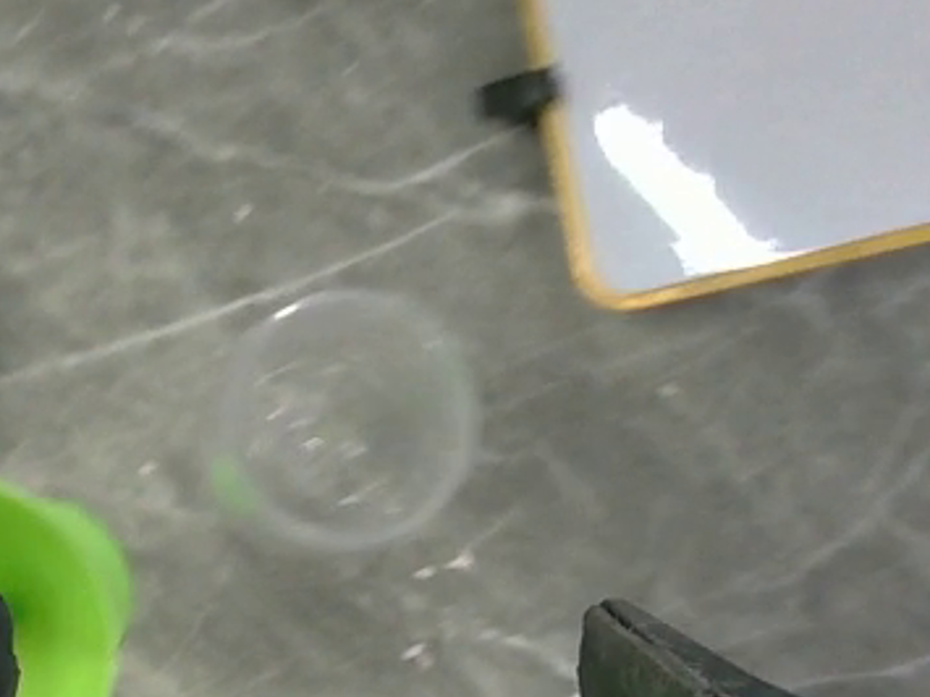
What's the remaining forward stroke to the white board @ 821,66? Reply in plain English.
Looking down the gripper's axis, the fingertips are behind the white board @ 821,66 by 263 mm.
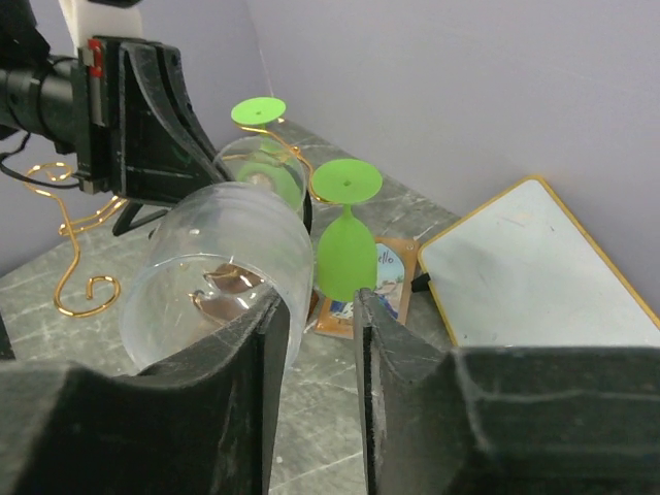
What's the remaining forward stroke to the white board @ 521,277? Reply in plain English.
Looking down the gripper's axis, the fingertips are behind the white board @ 521,277 by 217 mm.
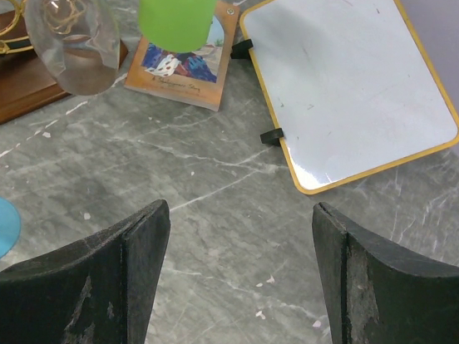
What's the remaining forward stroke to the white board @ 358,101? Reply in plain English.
Looking down the gripper's axis, the fingertips are behind the white board @ 358,101 by 254 mm.
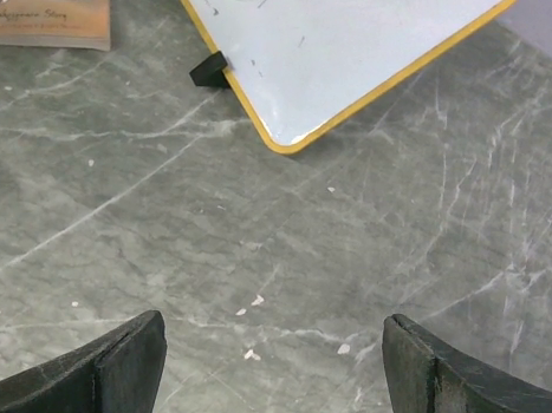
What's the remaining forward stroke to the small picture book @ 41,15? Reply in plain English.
Looking down the gripper's axis, the fingertips are behind the small picture book @ 41,15 by 295 mm.
